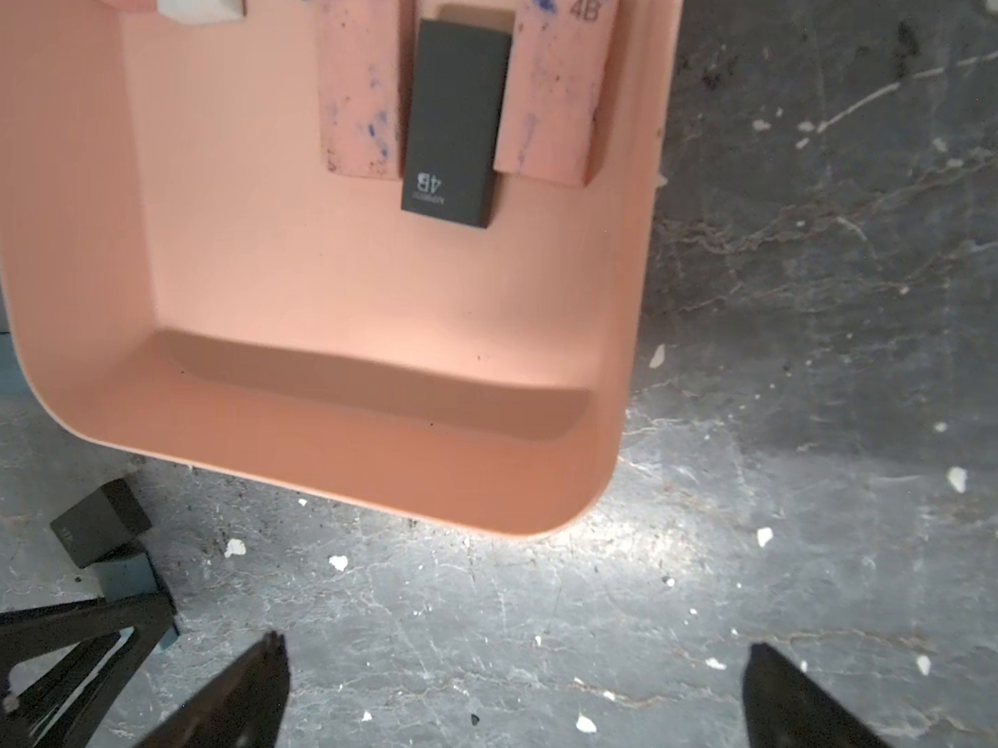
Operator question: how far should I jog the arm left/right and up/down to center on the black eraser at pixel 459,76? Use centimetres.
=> 1.8 centimeters left, then 10.5 centimeters up
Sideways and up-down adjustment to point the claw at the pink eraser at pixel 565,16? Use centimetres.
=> 1.0 centimeters right, then 11.6 centimeters up
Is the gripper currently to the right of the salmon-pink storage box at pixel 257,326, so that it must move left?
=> yes
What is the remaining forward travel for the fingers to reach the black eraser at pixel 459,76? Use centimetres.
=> around 8.3 centimeters
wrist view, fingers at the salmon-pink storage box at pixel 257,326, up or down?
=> up
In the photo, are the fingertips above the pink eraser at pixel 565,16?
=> no
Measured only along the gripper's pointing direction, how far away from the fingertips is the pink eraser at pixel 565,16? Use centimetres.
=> around 7.9 centimeters
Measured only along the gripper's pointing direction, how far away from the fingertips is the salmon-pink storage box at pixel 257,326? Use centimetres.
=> around 10.0 centimeters
